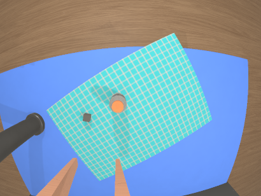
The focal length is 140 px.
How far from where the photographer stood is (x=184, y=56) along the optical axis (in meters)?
0.447

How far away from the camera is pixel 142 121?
467mm

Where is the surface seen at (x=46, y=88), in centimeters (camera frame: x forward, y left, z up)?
(42.6, 30.3, 4.4)

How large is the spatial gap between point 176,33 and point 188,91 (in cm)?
86.0

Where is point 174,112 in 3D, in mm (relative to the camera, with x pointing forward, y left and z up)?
(471, -160, -48)

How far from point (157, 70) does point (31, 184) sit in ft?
2.698

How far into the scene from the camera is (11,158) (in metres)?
1.116

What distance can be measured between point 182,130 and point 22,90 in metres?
0.650

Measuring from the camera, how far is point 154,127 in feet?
1.552

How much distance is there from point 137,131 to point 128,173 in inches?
7.55

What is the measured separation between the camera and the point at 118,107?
1.119ft

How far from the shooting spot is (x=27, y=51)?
998 millimetres

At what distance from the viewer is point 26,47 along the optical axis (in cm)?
99.1

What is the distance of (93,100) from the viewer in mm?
445

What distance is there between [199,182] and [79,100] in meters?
0.685

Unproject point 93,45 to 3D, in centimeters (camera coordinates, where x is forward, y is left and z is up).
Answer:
(105.4, 30.0, 44.7)

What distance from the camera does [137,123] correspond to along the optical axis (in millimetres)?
466
